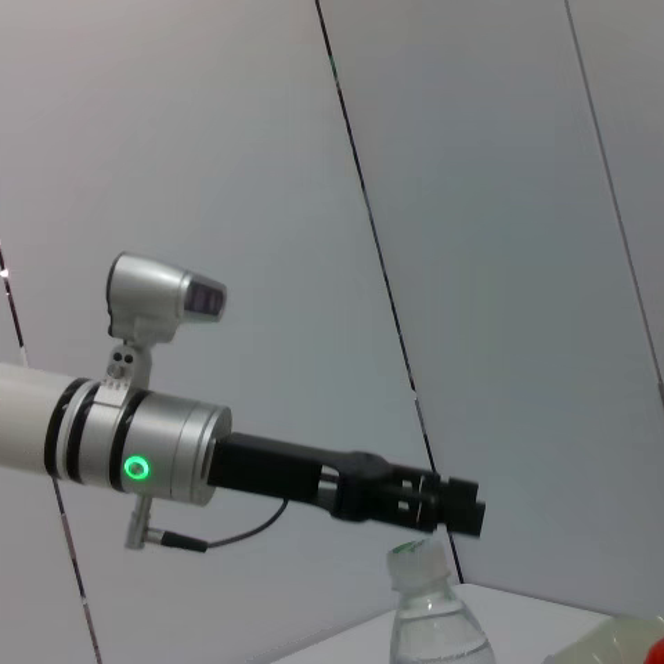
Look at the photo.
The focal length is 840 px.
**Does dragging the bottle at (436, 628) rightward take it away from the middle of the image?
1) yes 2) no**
1

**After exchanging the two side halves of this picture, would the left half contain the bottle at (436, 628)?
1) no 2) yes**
2

